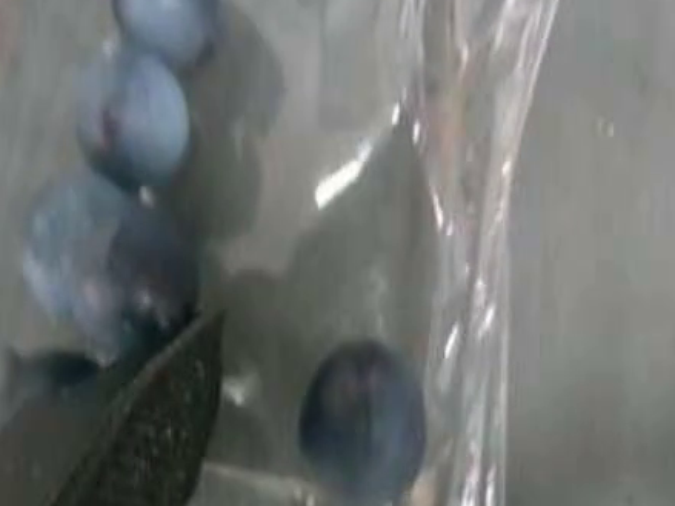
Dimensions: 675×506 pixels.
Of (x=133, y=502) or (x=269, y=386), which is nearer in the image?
(x=133, y=502)

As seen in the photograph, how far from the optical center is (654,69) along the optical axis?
14.5 centimetres

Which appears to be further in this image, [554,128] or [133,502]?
[554,128]

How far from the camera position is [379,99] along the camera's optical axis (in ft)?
0.506

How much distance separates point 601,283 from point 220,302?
0.074 m

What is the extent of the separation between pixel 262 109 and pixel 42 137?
44mm

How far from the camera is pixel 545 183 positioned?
14.5 centimetres

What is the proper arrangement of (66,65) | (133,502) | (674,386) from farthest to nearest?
1. (66,65)
2. (674,386)
3. (133,502)

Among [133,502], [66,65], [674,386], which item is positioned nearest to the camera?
[133,502]

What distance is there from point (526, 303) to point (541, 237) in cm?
1.0

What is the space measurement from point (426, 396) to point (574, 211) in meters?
0.040

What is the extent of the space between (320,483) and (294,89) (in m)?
0.060

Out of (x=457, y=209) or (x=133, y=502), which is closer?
(x=133, y=502)

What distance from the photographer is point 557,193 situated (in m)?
0.144

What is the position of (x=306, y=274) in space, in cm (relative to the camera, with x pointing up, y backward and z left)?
(-0.3, -15.0, 0.5)

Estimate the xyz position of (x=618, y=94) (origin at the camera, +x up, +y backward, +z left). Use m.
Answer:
(0.024, -0.145, -0.057)

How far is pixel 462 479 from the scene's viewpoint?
0.137 metres

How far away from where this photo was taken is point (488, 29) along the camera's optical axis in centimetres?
15.3

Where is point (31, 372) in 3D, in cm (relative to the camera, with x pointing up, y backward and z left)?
(-1.8, -15.6, 5.8)

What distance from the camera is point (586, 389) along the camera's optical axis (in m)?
0.136

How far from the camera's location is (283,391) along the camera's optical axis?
0.480ft

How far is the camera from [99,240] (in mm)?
134
